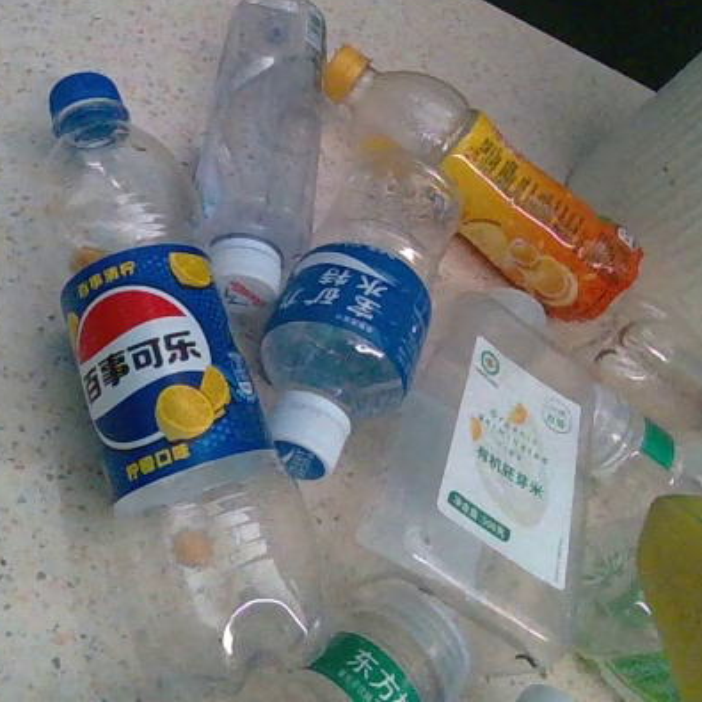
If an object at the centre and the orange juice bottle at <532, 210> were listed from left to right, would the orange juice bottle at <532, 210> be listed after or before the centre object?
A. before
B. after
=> B. after
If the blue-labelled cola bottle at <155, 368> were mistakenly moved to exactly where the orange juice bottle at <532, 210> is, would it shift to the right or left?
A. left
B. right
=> B. right
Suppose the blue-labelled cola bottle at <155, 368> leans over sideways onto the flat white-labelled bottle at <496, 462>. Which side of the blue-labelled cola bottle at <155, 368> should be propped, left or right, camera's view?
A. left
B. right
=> B. right
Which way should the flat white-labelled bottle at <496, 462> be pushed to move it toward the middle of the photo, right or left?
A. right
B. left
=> B. left
